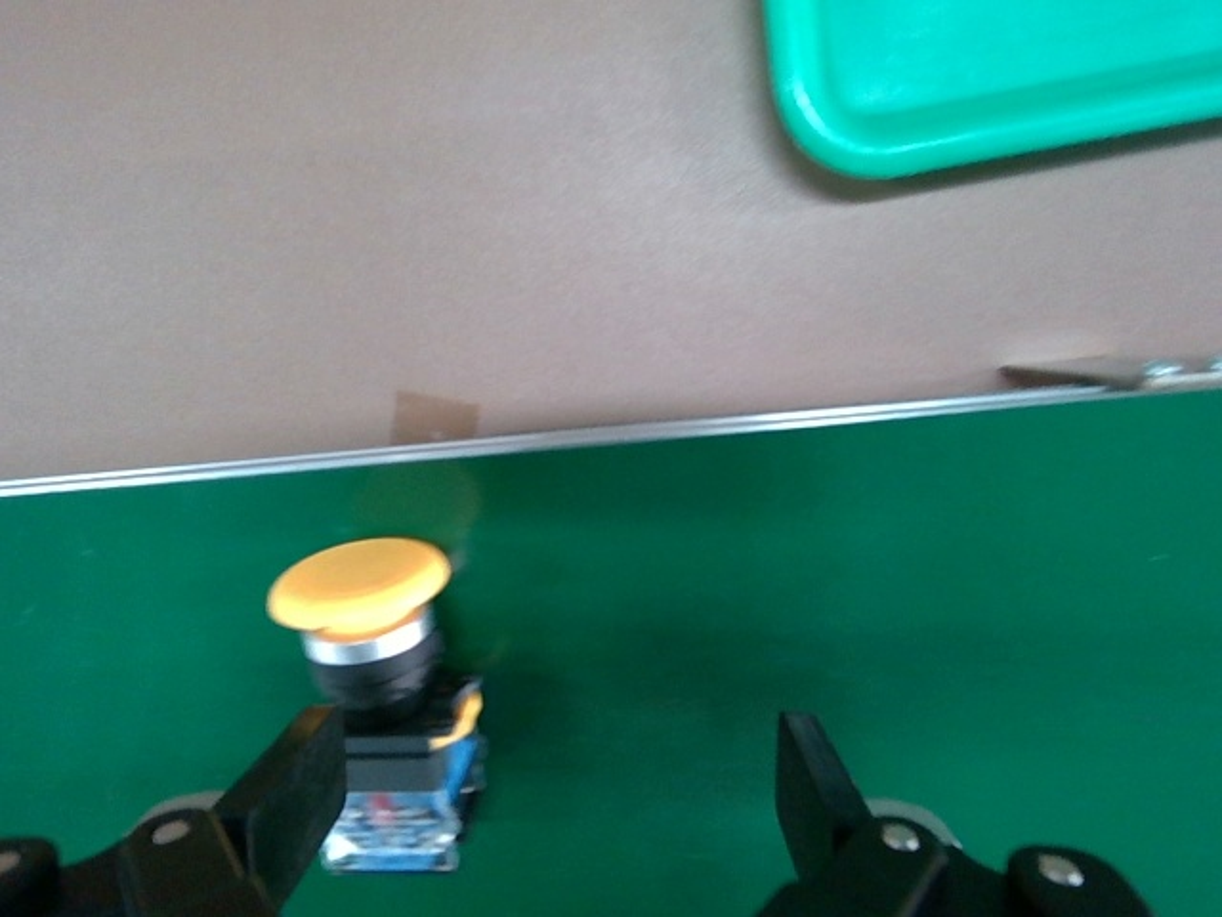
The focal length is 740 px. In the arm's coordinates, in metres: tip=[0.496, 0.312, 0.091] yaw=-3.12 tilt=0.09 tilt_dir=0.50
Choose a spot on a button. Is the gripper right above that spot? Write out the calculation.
Button: at (373, 661)
Going straight down, the gripper lands at: (581, 676)
Offset right in the picture ≈ -0.048 m
Offset up in the picture ≈ 0.011 m
Picture right, in the arm's axes = (cos(yaw), sin(yaw)) = (cos(-3.12), sin(-3.12)) = (-1.000, -0.022)
Picture up, in the arm's axes = (-sin(yaw), cos(yaw)) = (0.022, -1.000)
Move = offset right × picture right + offset up × picture up = -0.048 × (-1.000, -0.022) + 0.011 × (0.022, -1.000) = (0.048, -0.010) m
Target = tip + move = (0.496, 0.312) + (0.048, -0.010) = (0.544, 0.302) m
Distance to move = √(0.048² + (-0.010)²) = 0.049 m
Lined up (within 0.02 m)? 0.049 ≥ 0.02, so no
